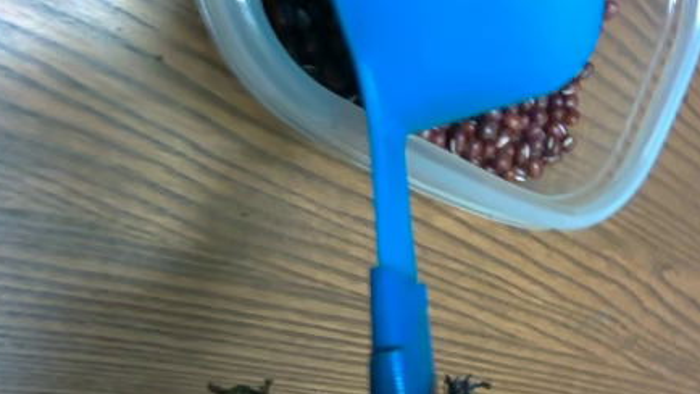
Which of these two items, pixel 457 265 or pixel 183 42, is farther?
pixel 457 265

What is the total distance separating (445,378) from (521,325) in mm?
54

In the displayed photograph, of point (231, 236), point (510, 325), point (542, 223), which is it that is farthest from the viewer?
point (510, 325)

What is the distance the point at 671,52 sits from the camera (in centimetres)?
17.4

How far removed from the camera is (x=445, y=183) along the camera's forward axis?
0.469 feet

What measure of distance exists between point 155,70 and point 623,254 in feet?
0.872

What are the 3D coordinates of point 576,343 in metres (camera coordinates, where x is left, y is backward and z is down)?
(-0.131, -0.295, 0.085)

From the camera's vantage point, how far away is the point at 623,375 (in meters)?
0.323

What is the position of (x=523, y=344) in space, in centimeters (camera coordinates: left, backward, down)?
(-9.3, -27.4, 7.9)

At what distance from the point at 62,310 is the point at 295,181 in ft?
0.294

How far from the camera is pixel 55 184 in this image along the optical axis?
0.163 metres

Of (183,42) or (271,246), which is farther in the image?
(271,246)

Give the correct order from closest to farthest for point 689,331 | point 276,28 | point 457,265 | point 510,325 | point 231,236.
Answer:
point 276,28 → point 231,236 → point 457,265 → point 510,325 → point 689,331

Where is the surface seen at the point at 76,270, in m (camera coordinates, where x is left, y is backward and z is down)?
(0.088, -0.170, 0.024)

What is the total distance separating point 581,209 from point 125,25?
15.3cm

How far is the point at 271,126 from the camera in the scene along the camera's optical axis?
0.623ft

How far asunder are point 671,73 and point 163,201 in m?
0.175

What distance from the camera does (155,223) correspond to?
0.584 ft

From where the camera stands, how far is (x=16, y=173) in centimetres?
15.8

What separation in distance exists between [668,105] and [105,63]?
0.595 ft

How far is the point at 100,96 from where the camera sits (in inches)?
6.44

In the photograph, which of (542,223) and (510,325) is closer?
(542,223)

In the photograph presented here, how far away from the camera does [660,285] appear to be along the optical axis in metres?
0.321
